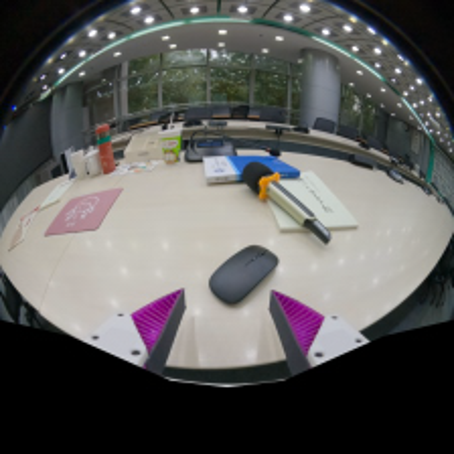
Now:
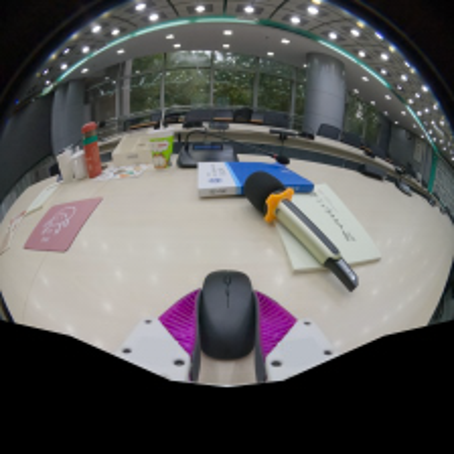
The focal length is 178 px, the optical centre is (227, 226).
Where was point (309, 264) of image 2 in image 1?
[291, 225]
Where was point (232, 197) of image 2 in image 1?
[233, 183]
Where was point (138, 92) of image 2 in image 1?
[135, 92]
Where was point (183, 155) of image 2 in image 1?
[189, 151]
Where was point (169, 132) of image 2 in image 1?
[177, 132]
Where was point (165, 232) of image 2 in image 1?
[183, 208]
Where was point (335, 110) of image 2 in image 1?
[330, 104]
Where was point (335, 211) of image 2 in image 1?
[317, 191]
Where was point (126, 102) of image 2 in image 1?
[124, 102]
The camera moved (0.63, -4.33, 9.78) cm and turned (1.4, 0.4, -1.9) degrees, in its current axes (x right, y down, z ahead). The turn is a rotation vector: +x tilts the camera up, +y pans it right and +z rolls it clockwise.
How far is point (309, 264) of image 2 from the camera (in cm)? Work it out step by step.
Match in image 1: (291, 225)
Lens distortion: too large to triangulate
Depth ≈ 23.5 cm
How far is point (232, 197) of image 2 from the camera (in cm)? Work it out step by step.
Match in image 1: (233, 183)
Lens distortion: small
Without the rotation = (233, 183) rotated by (-1.4, -0.4, 1.9) degrees = (233, 188)
Parallax in y = 188 − 197 = -9 px, too small to triangulate
Depth ≈ 40.1 cm
